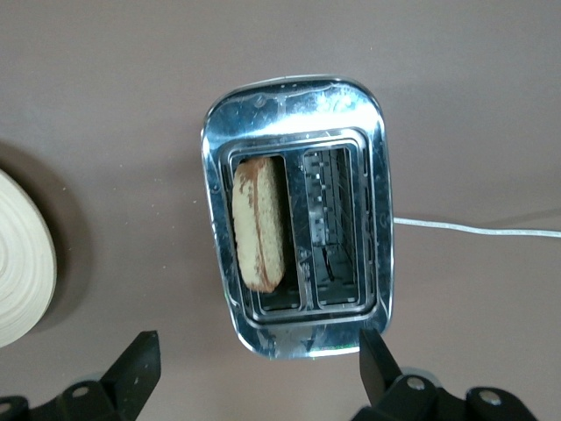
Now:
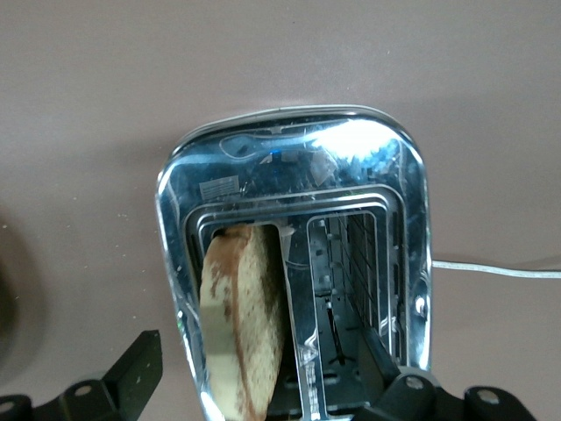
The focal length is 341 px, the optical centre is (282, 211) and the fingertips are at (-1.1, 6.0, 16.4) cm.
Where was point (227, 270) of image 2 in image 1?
[250, 176]
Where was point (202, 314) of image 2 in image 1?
[233, 207]
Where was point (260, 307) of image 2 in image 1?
[270, 216]
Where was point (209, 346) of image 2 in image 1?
[237, 225]
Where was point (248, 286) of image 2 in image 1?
[263, 195]
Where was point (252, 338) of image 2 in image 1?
[265, 230]
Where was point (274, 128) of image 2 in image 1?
[281, 89]
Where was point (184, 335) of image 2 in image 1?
[216, 240]
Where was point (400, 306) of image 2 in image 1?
[370, 219]
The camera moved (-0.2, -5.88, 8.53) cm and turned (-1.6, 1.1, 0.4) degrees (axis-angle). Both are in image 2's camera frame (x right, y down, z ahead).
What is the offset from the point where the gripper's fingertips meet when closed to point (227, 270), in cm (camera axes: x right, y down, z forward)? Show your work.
In image 1: (250, 176)
Lens distortion: small
Without the rotation = (250, 176) rotated by (1.6, -1.1, -0.4) degrees = (243, 167)
Disparity in y = 167 - 270 = -103 px
Pixels from centre = 167 - 211 = -44 px
Depth = (focal length * move down - pixels from centre * move ahead) / disparity = (341 * (-5.88) - (-44) * 8.53) / (-103) = (-2005.08 - (-375.32)) / (-103) = -1629.76 / (-103) = 15.8 cm
Right of the camera = (x - centre x) * depth / focal length = (227 - 282) * 15.8 / 341 = -2.5 cm
Down from the camera = (y - centre y) * depth / focal length = (270 - 211) * 15.8 / 341 = 2.7 cm
From the fingertips = (right, down, depth) - fingertips = (-2.5, 2.7, 15.8) - (-1.1, 6.0, 16.4) = (-1.4, -3.3, -0.6) cm
Between the fingers? no
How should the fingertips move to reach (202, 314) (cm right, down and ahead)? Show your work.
In image 1: (233, 207)
Lens distortion: small
Without the rotation = (233, 207) rotated by (1.6, -1.1, -0.4) degrees = (226, 198)
Disparity in y = 198 - 314 = -116 px
Pixels from centre = 198 - 211 = -13 px
Depth = (focal length * move down - pixels from centre * move ahead) / disparity = (341 * (-5.88) - (-13) * 8.53) / (-116) = (-2005.08 - (-110.89)) / (-116) = -1894.19 / (-116) = 16.3 cm
Right of the camera = (x - centre x) * depth / focal length = (202 - 282) * 16.3 / 341 = -3.8 cm
Down from the camera = (y - centre y) * depth / focal length = (314 - 211) * 16.3 / 341 = 4.9 cm
From the fingertips = (right, down, depth) - fingertips = (-3.8, 4.9, 16.3) - (-1.1, 6.0, 16.4) = (-2.7, -1.1, -0.1) cm
Between the fingers? maybe
